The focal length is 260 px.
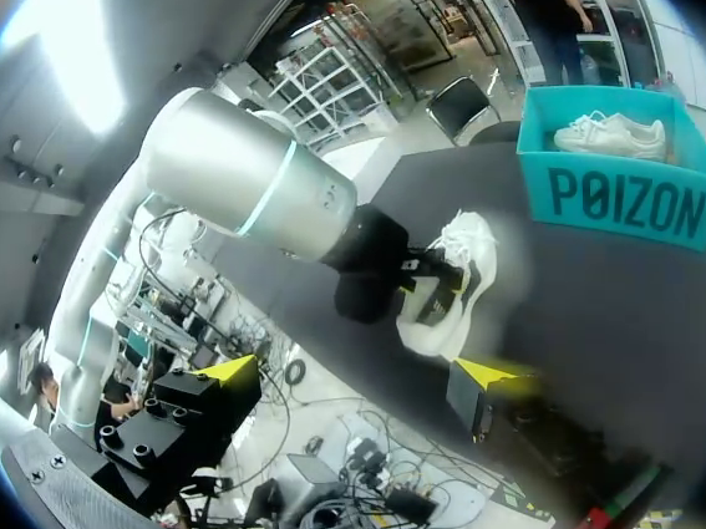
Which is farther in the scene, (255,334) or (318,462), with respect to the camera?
(255,334)

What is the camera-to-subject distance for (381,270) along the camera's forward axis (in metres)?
0.270

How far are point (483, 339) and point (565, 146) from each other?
0.441 meters

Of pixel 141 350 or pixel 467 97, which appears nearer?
pixel 467 97

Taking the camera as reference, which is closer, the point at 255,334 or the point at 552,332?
the point at 552,332

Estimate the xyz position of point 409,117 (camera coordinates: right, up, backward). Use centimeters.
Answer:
(75.4, 200.4, -312.6)

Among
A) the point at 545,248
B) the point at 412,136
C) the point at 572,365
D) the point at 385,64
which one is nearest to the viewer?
the point at 572,365

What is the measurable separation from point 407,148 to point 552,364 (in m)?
2.726

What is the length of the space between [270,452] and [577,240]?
1918mm

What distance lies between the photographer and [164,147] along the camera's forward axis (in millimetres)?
138

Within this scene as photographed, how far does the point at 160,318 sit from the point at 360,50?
3746 mm

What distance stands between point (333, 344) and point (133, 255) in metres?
3.339

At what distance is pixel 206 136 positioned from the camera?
15.0 cm

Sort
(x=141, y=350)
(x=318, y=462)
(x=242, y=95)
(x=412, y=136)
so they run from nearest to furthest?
(x=318, y=462) < (x=141, y=350) < (x=412, y=136) < (x=242, y=95)

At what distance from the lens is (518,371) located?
0.987 feet

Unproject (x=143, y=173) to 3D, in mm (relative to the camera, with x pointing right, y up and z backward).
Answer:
(-165, 72, -149)

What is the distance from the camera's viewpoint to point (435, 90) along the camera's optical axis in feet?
10.653

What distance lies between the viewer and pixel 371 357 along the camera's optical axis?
0.480 m

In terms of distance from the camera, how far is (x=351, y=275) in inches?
11.41

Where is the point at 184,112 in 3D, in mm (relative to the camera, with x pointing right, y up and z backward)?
(-121, 109, -137)

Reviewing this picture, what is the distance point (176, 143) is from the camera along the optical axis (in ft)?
0.461

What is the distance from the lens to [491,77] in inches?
99.86

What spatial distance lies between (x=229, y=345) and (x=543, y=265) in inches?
96.05
